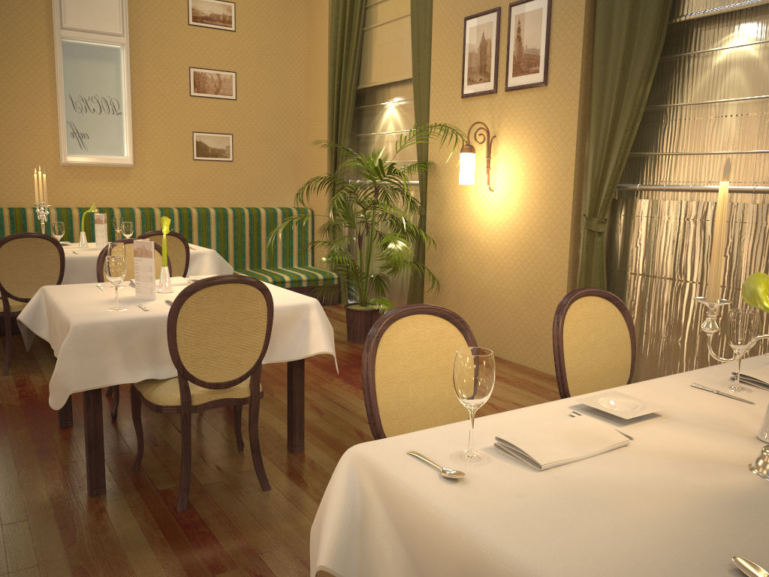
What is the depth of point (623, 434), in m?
1.576
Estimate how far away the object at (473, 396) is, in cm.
136.4
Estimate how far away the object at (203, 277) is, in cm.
373.8
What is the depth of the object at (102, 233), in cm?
532.0
